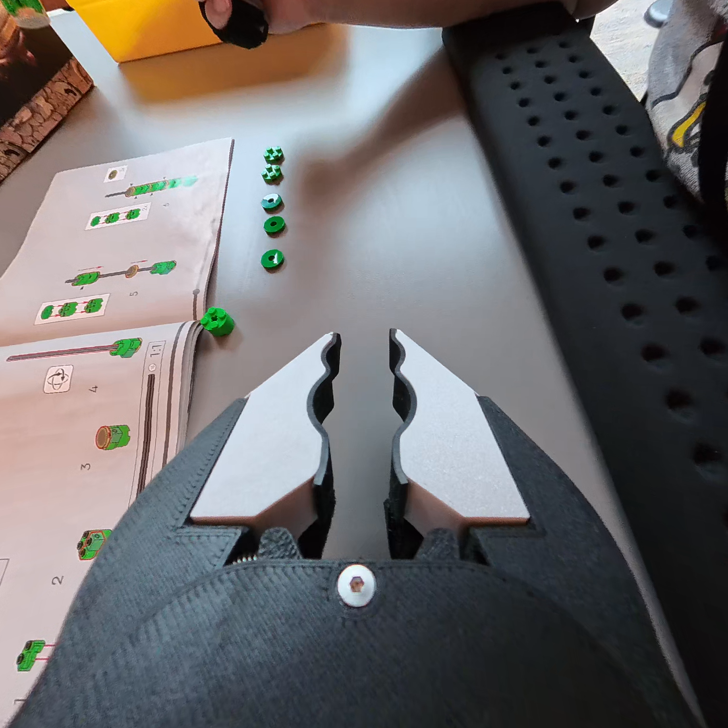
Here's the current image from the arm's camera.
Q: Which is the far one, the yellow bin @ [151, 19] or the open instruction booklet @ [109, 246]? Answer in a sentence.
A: Of the two, the yellow bin @ [151, 19] and the open instruction booklet @ [109, 246], the farther is the yellow bin.
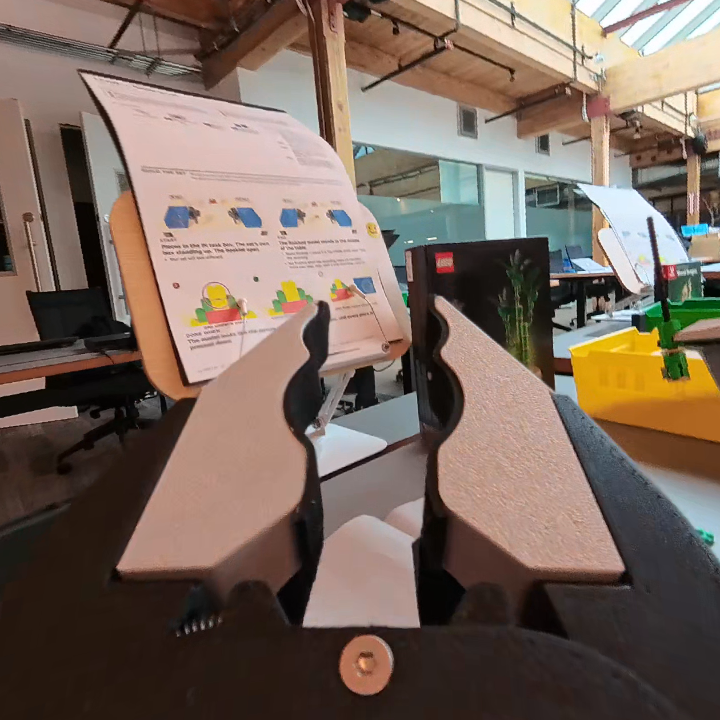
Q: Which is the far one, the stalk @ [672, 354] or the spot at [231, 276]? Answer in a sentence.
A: Of the two, the stalk @ [672, 354] and the spot at [231, 276], the farther is the spot at [231, 276].
